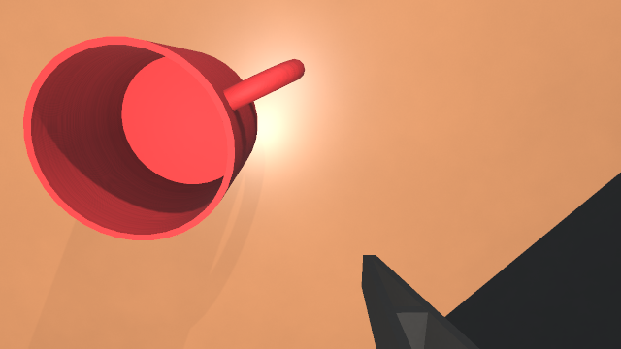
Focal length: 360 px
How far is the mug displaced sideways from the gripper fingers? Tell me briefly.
It comes to 0.066 m to the left.
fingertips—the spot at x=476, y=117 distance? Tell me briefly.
0.206 m from the fingertips.
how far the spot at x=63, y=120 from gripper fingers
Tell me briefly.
The fingertips are 0.116 m from the spot at x=63, y=120.
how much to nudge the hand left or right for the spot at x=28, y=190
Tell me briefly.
My estimate is 0.147 m to the left.
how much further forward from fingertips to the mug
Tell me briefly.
Roughly 0.138 m.
